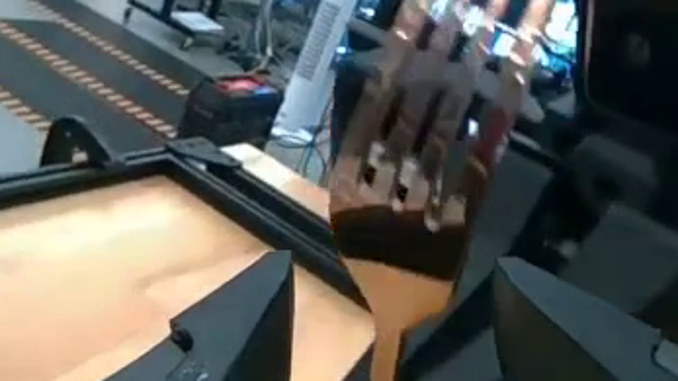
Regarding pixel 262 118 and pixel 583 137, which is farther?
pixel 262 118

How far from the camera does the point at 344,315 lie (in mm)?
548

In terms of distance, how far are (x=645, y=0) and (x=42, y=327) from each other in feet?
1.26

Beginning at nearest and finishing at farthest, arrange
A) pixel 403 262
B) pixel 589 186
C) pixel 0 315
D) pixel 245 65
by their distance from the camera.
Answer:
pixel 403 262 < pixel 589 186 < pixel 0 315 < pixel 245 65

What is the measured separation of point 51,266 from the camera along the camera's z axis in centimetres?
45.4

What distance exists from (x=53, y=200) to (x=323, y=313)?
24.4 centimetres

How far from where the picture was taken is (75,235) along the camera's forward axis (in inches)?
19.61

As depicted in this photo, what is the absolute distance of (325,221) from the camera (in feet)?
2.13

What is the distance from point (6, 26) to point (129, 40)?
0.78 m

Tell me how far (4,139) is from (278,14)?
2820 millimetres

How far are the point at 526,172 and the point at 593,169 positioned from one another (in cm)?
1.7

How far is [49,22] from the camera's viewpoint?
3681 mm

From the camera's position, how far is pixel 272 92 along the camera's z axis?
2842 mm

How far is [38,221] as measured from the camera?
0.49 meters

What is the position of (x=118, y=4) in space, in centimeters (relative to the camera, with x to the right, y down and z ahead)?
(-161.3, -135.7, 461.4)

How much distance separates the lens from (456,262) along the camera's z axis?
11.8cm

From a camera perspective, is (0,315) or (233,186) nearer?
(0,315)

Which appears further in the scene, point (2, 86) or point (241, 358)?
point (2, 86)

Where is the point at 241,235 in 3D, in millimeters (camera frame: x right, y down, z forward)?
(-92, 42, 600)

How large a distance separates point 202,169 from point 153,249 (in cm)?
14.6

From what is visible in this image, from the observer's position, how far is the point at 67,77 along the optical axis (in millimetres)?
3068

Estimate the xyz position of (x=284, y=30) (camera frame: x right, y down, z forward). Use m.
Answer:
(-0.403, -1.182, 4.667)

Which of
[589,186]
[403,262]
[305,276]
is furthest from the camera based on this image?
[305,276]
